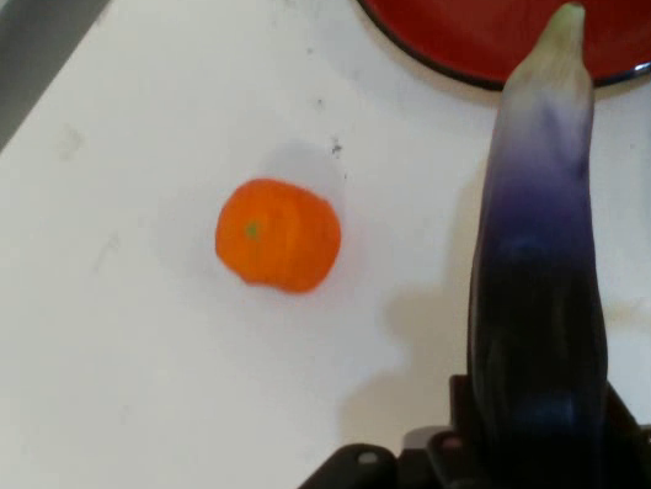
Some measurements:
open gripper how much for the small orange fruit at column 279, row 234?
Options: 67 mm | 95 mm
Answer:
67 mm
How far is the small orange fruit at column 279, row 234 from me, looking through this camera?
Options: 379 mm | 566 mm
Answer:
379 mm
